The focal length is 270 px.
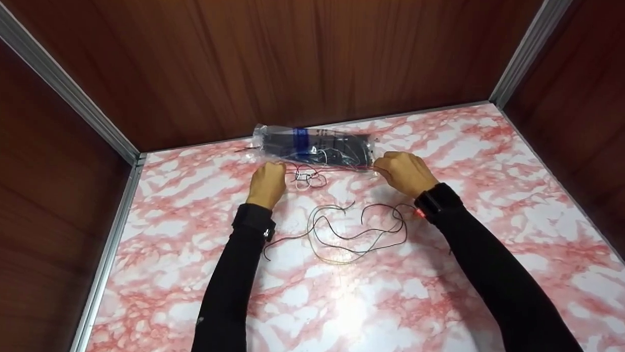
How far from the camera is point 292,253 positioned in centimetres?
61.0

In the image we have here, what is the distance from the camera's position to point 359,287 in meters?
0.563

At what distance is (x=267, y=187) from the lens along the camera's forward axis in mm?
566

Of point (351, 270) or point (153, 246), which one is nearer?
point (351, 270)

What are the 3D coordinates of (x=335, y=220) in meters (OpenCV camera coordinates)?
(0.057, 0.107, 0.654)

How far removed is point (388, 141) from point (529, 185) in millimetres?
355

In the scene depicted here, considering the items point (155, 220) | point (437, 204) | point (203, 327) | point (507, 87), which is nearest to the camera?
point (203, 327)

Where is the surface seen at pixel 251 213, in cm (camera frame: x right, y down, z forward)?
(-11.9, 7.3, 51.8)

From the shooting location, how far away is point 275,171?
58.0cm

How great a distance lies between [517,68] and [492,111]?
125mm

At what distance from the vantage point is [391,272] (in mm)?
575

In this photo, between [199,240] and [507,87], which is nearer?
[199,240]

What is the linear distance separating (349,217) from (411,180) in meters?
0.184

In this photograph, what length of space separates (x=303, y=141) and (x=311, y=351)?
498mm

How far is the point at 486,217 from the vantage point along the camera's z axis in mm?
631

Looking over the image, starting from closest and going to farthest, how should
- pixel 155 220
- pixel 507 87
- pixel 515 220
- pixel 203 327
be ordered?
pixel 203 327
pixel 515 220
pixel 155 220
pixel 507 87

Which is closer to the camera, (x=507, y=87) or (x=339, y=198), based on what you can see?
(x=339, y=198)

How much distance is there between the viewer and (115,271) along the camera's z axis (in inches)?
24.29

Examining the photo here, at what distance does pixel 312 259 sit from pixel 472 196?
0.424 metres

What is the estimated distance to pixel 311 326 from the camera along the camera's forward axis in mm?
524

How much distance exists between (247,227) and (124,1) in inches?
20.83

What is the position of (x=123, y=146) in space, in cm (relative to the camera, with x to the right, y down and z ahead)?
(-59.0, -9.2, 81.5)

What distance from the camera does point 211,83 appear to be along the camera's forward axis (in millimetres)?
716
